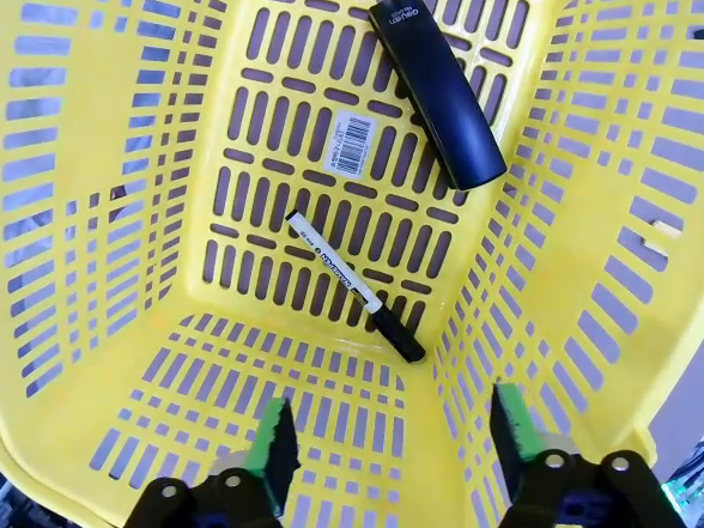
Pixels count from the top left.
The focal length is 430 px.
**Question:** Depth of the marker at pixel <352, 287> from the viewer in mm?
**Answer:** It's 283 mm away.

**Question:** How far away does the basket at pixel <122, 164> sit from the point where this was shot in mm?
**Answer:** Maybe 191 mm.

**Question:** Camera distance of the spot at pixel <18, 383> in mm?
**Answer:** Its depth is about 152 mm.

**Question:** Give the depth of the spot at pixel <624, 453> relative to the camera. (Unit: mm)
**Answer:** Somewhere near 93 mm.

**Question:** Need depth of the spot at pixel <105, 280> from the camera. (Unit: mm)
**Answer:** That's 208 mm.

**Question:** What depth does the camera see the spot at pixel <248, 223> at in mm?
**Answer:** The depth is 284 mm.

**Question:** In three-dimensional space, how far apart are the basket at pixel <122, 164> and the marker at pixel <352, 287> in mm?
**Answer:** Best guess: 160 mm.

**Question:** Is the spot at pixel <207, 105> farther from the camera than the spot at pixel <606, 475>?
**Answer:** Yep.

